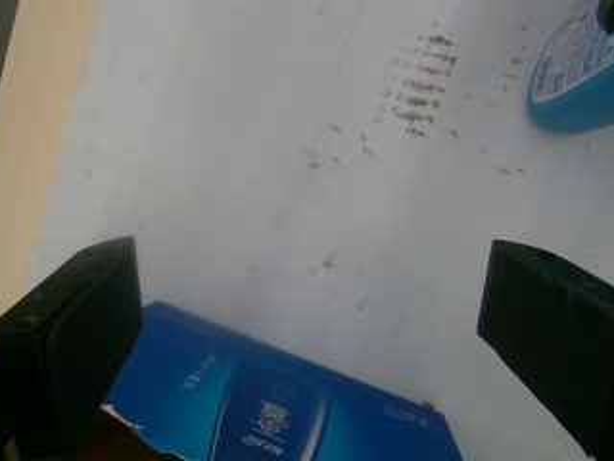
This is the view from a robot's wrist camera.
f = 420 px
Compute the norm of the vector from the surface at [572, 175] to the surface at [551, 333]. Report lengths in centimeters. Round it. 28 cm or so.
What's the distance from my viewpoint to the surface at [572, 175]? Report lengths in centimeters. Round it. 31 cm from the camera.
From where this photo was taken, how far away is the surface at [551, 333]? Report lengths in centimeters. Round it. Roughly 8 cm.
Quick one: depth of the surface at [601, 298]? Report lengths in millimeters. Approximately 68 mm.
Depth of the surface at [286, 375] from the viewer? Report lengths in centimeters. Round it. It's 29 cm away.
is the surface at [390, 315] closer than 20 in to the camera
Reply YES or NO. YES
